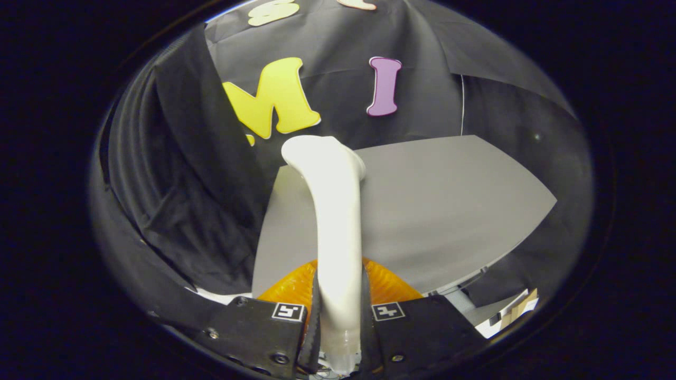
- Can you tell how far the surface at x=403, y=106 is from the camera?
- 597 millimetres.
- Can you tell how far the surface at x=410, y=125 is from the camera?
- 661 millimetres.
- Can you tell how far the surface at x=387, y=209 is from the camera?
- 207 millimetres.
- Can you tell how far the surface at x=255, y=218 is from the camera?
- 223 millimetres.
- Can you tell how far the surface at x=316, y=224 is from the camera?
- 207 millimetres.
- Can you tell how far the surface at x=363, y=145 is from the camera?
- 699 millimetres.
